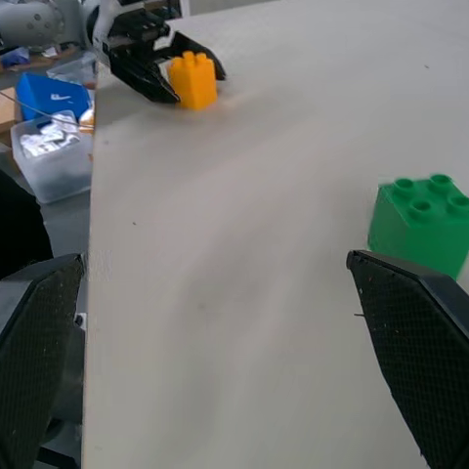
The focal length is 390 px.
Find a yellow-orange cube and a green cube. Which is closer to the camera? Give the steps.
Yellow-orange cube: at (191, 72), depth ≈ 32.3 cm
Green cube: at (426, 224), depth ≈ 15.9 cm
Comparison: 15.9 < 32.3
Closer: green cube
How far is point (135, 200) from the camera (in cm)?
26.1
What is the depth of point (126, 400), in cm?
16.0
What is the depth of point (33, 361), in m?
0.070
